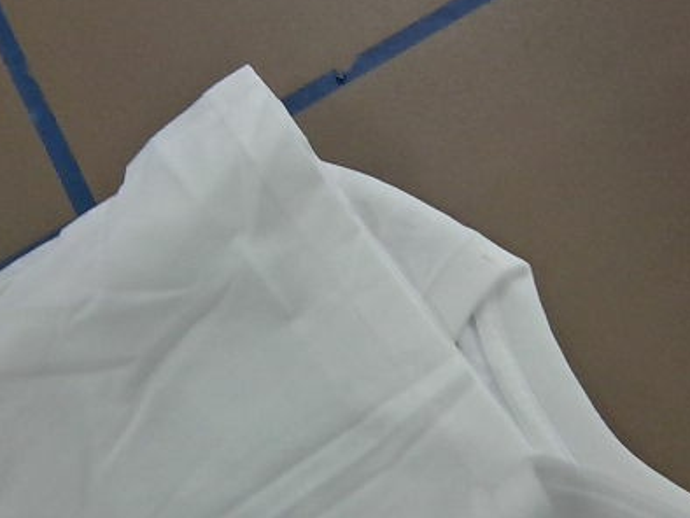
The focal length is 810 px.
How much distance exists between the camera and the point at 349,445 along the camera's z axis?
1.050ft

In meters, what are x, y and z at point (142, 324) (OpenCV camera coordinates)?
(-0.083, 0.027, 0.347)

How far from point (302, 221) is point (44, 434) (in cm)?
13.5

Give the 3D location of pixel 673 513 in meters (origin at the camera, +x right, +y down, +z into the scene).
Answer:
(0.117, 0.091, 0.286)

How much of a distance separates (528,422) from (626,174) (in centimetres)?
10.9

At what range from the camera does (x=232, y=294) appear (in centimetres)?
34.2

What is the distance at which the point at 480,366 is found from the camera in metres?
0.32

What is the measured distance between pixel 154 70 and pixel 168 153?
0.159 ft

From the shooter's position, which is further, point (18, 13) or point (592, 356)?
point (18, 13)

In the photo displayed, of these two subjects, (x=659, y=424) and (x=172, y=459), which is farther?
(x=172, y=459)

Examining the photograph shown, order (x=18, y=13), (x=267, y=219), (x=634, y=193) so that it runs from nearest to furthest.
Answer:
(x=634, y=193)
(x=267, y=219)
(x=18, y=13)

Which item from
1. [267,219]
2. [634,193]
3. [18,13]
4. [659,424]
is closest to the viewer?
[659,424]

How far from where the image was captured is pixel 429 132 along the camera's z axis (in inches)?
13.63

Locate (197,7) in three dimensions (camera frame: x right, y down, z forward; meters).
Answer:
(-0.070, -0.120, 0.386)

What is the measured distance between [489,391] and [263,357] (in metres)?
0.09

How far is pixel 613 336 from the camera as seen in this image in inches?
12.17

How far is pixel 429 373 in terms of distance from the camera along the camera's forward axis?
317 millimetres

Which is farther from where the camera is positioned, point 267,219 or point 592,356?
point 267,219

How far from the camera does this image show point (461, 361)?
1.034ft

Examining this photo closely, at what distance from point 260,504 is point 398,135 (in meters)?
0.16

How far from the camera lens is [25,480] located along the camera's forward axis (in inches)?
13.51

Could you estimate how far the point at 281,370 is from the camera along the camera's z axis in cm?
33.2

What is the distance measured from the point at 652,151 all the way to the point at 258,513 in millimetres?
214
